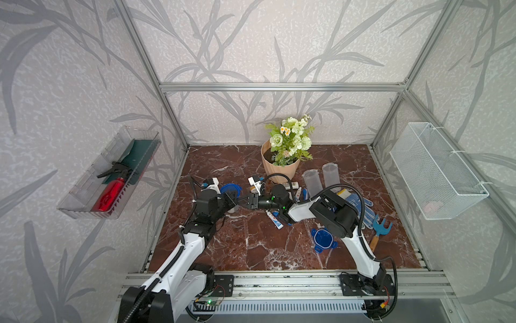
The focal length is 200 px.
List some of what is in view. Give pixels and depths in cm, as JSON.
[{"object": "green white artificial flowers", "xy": [289, 143], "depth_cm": 85.9}, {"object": "aluminium front rail", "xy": [242, 286], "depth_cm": 76.1}, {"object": "red spray bottle", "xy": [108, 199], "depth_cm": 59.0}]
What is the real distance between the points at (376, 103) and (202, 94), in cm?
91.4
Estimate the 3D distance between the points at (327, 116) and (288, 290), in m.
0.872
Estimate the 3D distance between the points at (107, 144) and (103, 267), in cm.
41.9
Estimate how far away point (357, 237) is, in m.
0.594
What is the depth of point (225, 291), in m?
0.732
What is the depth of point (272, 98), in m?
1.035
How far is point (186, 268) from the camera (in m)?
0.514
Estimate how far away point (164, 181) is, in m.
1.051
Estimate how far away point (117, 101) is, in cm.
73.1
